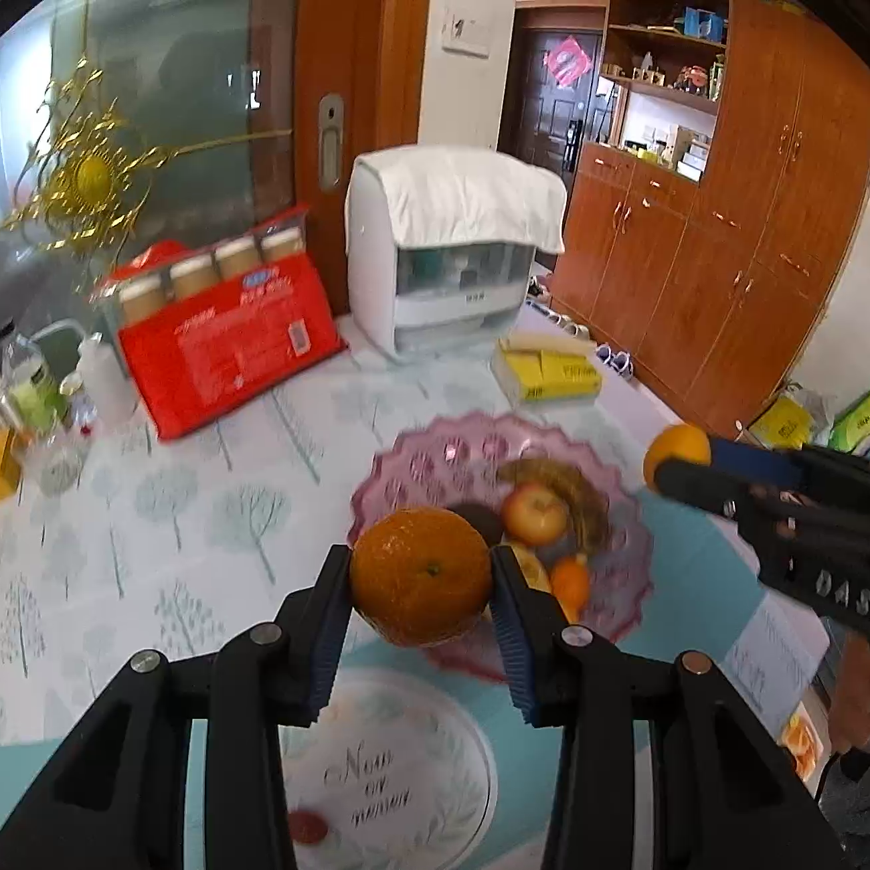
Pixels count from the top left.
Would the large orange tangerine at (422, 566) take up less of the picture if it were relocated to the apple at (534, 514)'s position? yes
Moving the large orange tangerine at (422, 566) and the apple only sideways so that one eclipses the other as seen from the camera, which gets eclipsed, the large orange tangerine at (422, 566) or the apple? the apple
